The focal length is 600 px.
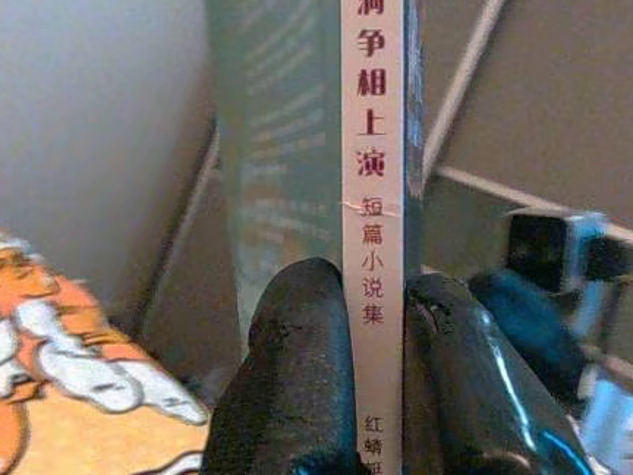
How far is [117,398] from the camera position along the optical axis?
2.152 feet

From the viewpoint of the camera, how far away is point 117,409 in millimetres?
632

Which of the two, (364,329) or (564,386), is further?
(564,386)

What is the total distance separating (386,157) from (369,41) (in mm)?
15

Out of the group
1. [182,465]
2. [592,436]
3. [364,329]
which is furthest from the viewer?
[182,465]

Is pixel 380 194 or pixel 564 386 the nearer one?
pixel 380 194

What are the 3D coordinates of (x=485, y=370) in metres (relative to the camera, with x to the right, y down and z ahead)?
(0.019, 0.015, 0.067)

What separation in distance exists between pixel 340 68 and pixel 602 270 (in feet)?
0.819

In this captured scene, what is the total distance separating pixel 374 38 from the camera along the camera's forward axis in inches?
2.99

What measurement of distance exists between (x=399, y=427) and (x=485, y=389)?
2.9cm

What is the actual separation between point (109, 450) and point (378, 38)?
565 millimetres

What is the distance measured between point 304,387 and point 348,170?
0.031 m

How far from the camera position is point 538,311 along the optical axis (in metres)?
0.226

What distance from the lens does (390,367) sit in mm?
88

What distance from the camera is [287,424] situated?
6.1 cm

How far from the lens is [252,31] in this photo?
5.95 inches

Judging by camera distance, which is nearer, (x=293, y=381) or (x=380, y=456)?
(x=293, y=381)

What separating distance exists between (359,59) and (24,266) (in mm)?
950

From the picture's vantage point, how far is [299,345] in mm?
72

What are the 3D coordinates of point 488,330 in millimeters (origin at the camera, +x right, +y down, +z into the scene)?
(22, 12, 76)

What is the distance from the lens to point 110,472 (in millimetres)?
525

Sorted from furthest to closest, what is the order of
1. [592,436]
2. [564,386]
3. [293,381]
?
1. [592,436]
2. [564,386]
3. [293,381]

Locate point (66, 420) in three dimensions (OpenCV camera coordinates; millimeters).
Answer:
(-243, 178, 576)
